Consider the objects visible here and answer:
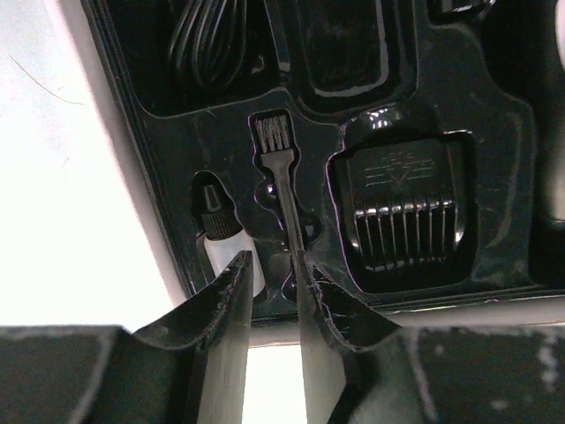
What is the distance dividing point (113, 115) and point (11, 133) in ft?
0.380

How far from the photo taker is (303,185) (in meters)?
0.146

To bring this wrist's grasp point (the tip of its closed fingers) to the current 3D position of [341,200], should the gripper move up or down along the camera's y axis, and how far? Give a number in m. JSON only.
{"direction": "up", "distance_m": 0.024}

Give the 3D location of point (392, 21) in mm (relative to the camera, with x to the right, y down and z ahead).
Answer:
(42, -73, 146)

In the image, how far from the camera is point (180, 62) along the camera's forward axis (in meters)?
0.150

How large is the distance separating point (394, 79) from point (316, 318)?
0.108 metres

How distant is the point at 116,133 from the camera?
14.0cm

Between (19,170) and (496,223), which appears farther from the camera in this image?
(19,170)

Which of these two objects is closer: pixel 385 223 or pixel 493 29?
pixel 493 29

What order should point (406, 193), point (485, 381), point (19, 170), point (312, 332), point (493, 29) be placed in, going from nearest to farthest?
point (485, 381), point (312, 332), point (493, 29), point (406, 193), point (19, 170)

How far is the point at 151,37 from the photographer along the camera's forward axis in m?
0.149

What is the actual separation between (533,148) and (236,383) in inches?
4.86

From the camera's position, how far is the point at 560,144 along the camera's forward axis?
0.134 m

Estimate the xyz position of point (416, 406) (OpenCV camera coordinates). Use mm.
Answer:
(11, 17, 32)

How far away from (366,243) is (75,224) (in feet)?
0.574

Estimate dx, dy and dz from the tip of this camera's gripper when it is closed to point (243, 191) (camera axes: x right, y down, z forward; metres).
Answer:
(-0.012, -0.027, 0.000)

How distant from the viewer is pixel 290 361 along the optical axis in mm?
244

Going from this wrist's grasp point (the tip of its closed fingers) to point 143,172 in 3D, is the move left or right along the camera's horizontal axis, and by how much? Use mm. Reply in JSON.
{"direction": "left", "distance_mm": 51}

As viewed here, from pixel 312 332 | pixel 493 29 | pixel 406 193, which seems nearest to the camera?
pixel 312 332

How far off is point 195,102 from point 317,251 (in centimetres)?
7.7

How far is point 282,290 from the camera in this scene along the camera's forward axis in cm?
16.4

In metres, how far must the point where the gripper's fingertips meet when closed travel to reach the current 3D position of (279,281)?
0.018

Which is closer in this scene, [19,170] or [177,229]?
[177,229]

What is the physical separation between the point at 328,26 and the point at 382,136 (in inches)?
1.96

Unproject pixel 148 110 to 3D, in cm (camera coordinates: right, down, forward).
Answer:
(-5.0, -3.8, 14.2)

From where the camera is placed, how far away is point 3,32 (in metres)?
0.189

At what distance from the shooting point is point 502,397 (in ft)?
0.100
